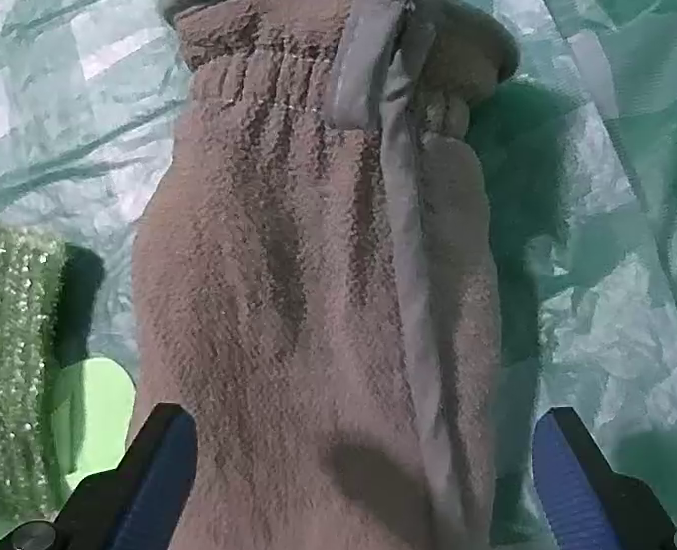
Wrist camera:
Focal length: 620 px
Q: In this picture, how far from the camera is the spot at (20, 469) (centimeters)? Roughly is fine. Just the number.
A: 19
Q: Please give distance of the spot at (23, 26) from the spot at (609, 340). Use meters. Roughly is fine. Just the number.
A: 0.25
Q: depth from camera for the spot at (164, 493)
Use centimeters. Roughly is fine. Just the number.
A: 9
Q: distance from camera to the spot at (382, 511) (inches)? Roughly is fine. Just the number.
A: 6
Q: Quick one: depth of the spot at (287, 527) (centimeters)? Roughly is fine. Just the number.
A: 15
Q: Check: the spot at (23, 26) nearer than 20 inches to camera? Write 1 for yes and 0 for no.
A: 1
